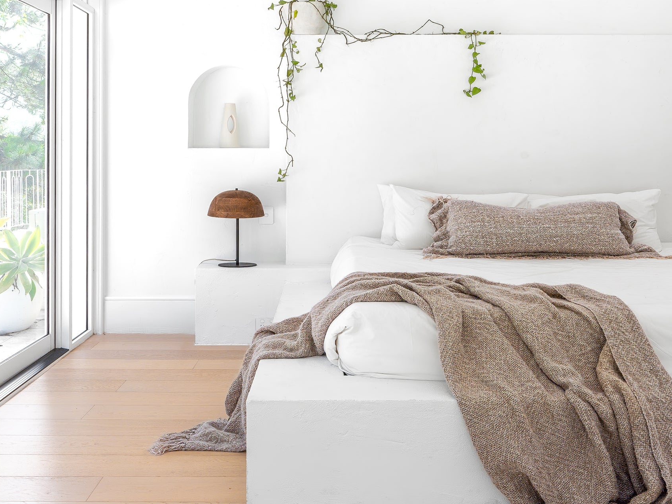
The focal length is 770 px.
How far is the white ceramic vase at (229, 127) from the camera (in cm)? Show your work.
Edges: (229, 102), (229, 147)
True span ≈ 26.2 cm
Span in pixels = 147 − 102 = 45 px
Depth = focal length × true span / span in pixels = 770 × 26.2 / 45 = 448.3 cm
